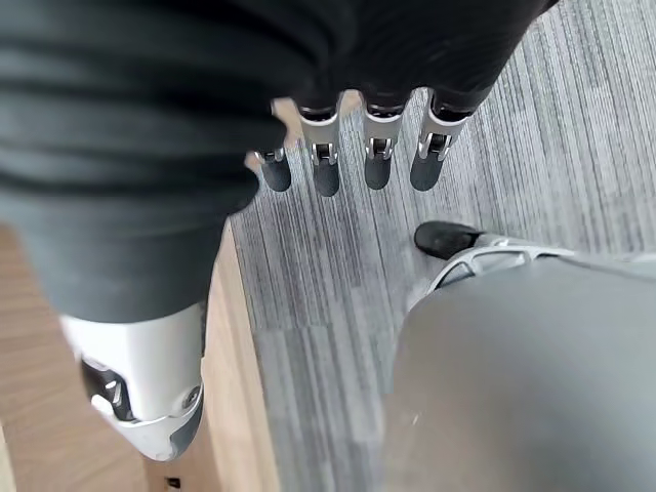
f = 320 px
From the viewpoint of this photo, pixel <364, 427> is 27 inches away.
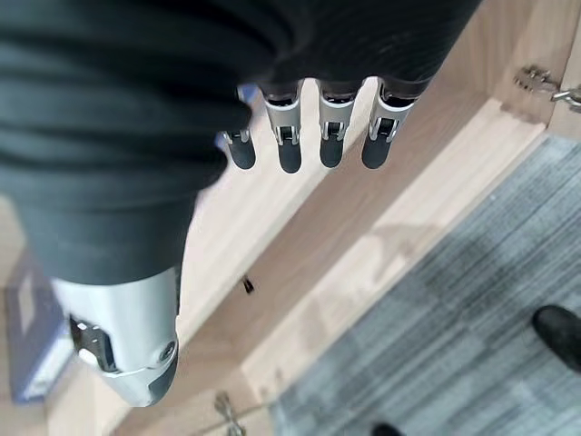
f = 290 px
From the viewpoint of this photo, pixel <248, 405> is 26 inches away.
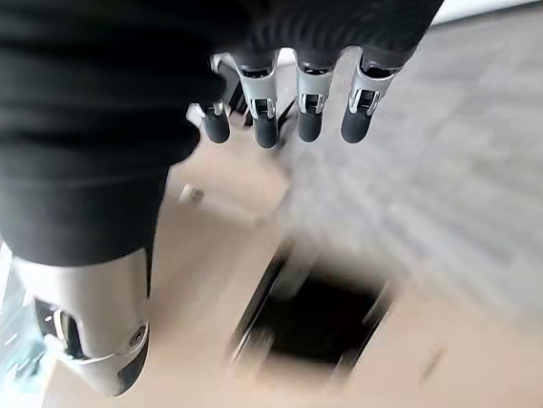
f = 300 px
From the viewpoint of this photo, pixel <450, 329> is 7 inches away.
